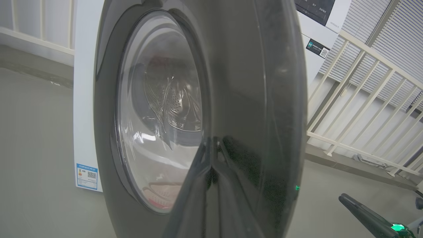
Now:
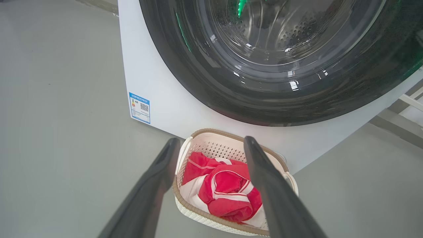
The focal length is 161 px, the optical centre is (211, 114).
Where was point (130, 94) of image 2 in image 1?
[77, 164]
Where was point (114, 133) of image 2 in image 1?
[57, 206]
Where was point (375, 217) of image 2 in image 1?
[301, 230]
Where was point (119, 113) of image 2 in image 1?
[61, 184]
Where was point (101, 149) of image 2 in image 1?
[44, 226]
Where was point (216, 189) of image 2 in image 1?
out of view
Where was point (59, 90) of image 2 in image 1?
out of view
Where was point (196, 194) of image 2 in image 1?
out of view
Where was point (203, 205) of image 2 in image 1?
out of view
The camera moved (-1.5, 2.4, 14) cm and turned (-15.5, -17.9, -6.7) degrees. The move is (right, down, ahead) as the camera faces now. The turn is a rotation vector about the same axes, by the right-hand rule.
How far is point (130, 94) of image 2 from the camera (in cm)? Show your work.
In image 1: (77, 164)
Lens distortion: too large to triangulate
Depth ≈ 45.2 cm
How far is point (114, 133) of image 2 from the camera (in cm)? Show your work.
In image 1: (57, 206)
Lens distortion: too large to triangulate
Depth ≈ 49.6 cm
